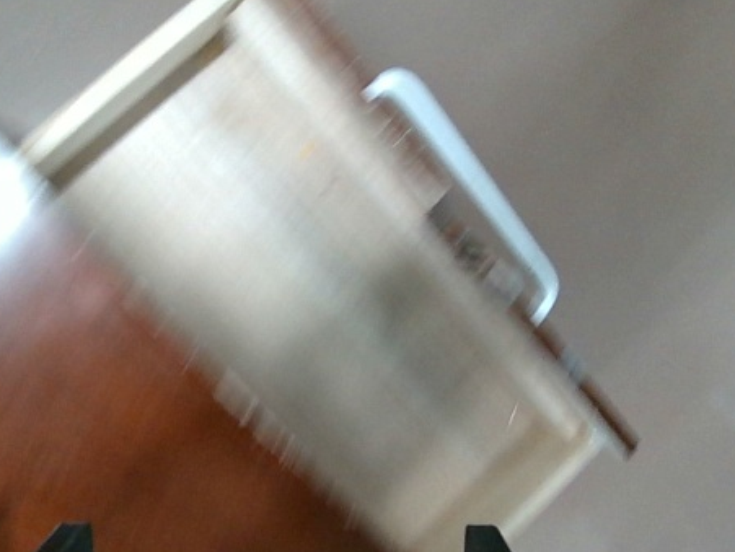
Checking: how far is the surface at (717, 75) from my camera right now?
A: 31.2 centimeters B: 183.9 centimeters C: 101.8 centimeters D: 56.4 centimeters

D

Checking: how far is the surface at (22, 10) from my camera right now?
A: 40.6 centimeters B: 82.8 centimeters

A

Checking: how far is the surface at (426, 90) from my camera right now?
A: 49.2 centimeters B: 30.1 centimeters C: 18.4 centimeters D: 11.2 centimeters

A

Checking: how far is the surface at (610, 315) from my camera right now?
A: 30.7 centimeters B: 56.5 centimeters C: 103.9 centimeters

B

